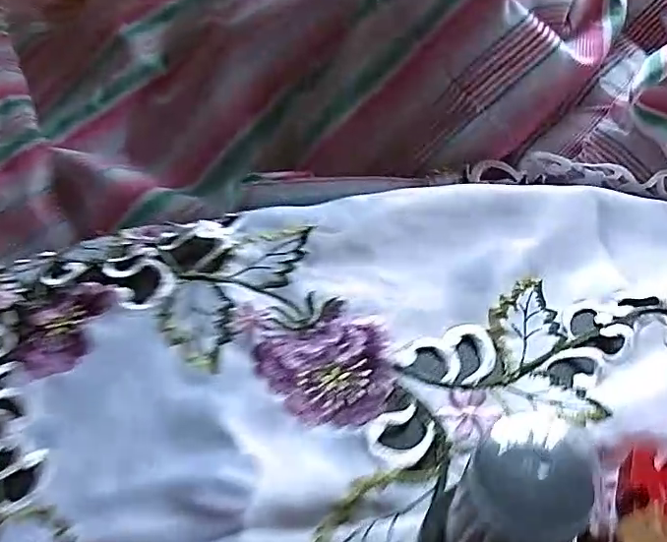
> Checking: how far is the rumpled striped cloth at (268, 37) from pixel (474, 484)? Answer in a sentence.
The actual distance between the rumpled striped cloth at (268, 37) and pixel (474, 484) is close to 16.2 in.
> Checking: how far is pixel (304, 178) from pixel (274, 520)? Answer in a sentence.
The actual distance between pixel (304, 178) and pixel (274, 520) is close to 10.5 in.
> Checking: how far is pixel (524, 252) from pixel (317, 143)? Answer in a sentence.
The actual distance between pixel (524, 252) and pixel (317, 143) is close to 8.1 in.
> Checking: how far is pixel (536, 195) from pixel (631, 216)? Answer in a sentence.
The actual distance between pixel (536, 195) and pixel (631, 216) is close to 2.7 in.
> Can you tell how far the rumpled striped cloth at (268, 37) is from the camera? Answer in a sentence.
The rumpled striped cloth at (268, 37) is at a depth of 18.6 in.
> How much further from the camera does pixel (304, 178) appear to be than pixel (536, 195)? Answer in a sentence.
The extra depth of pixel (304, 178) over pixel (536, 195) is 3.2 in.
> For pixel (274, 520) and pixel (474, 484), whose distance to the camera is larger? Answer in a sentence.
From the camera's viewpoint, the farther of pixel (274, 520) and pixel (474, 484) is pixel (274, 520).
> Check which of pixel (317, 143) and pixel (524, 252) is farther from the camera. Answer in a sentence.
Between pixel (524, 252) and pixel (317, 143), the one that lies farther from the camera is pixel (317, 143).
